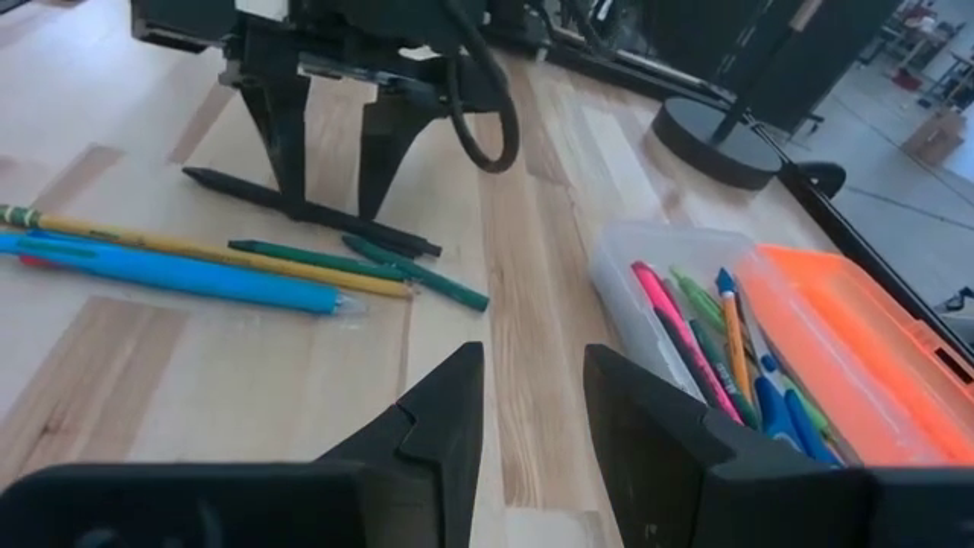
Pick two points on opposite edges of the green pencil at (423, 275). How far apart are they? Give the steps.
True size ≈ 8.7 cm
Endpoints: (342, 237), (485, 305)
Size in the image = √((485 − 342)² + (305 − 237)²) = 158 px
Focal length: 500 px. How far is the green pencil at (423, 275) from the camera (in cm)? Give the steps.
Distance = focal length × true size ÷ size in the image = 500 × 8.7 ÷ 158 = 27.5 cm
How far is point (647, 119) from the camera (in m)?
0.60
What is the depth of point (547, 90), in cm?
54.9
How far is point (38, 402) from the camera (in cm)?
17.1
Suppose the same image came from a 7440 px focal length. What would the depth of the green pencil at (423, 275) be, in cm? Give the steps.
Distance = focal length × true size ÷ size in the image = 7440 × 8.7 ÷ 158 = 409.7 cm
